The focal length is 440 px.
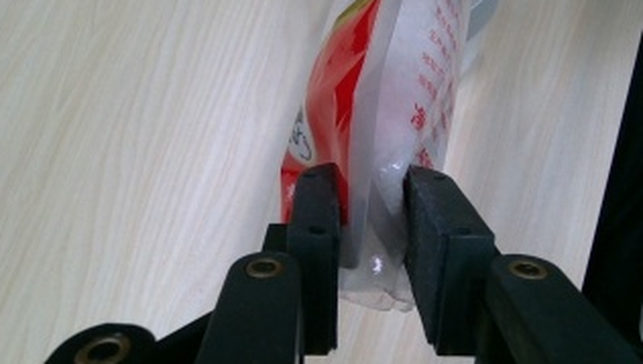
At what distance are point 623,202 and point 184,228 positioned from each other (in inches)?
14.72

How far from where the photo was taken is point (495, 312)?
0.071m

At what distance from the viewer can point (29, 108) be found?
0.389 metres

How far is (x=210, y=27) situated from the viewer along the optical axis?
38.2 centimetres

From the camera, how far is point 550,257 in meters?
0.297

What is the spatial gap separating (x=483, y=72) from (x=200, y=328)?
0.319 metres

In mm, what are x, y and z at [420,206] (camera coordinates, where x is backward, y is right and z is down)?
(-95, 21, 5)

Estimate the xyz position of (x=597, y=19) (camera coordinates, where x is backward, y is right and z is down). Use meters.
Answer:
(-0.333, 0.211, -0.125)

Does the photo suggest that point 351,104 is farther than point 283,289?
Yes

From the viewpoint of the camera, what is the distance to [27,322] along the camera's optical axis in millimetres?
342

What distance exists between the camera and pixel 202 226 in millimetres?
340

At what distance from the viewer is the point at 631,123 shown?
38.7 cm

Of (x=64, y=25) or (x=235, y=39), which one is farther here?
(x=64, y=25)

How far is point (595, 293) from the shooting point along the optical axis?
0.383 meters

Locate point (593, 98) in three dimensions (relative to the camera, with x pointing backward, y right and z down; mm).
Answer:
(-319, 201, -62)

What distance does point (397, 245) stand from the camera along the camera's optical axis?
107mm

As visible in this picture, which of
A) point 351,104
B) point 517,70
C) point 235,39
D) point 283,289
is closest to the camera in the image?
point 283,289

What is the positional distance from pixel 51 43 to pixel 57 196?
14.0 centimetres

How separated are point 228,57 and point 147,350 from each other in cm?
34.0

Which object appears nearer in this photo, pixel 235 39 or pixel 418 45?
pixel 418 45

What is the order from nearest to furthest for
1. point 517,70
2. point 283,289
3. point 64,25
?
point 283,289
point 517,70
point 64,25

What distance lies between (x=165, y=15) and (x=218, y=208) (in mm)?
179

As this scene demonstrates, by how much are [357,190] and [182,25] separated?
337mm
